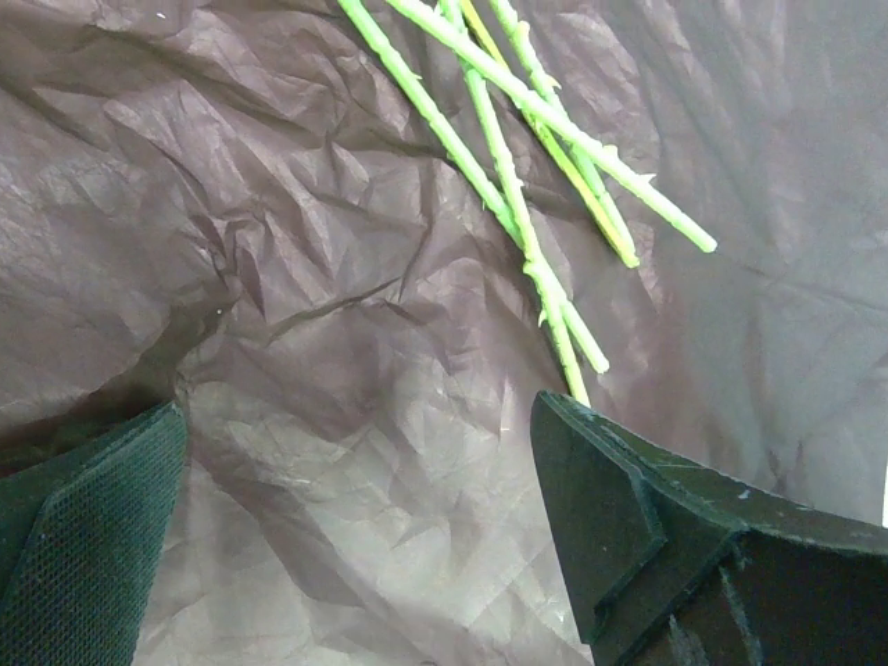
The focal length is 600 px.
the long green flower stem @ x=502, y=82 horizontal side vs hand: right
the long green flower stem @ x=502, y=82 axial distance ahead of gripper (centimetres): 8.0
